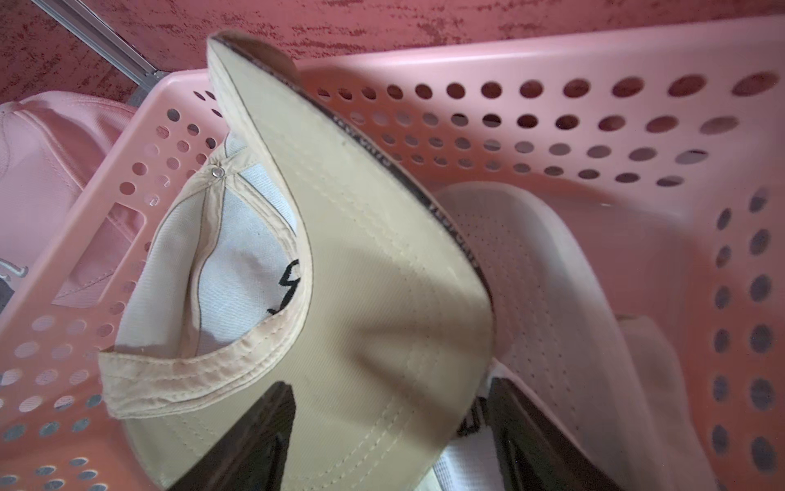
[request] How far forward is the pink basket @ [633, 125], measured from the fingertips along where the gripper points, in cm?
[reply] 4.9 centimeters
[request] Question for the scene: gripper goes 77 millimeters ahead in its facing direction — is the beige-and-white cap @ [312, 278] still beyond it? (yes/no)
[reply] No
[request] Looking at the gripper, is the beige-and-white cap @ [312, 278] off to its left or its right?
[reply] Left
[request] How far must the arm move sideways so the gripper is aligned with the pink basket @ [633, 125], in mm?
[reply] Right 92 millimeters
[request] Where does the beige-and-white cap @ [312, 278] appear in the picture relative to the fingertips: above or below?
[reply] Above
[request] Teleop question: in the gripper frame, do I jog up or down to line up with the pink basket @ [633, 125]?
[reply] Up
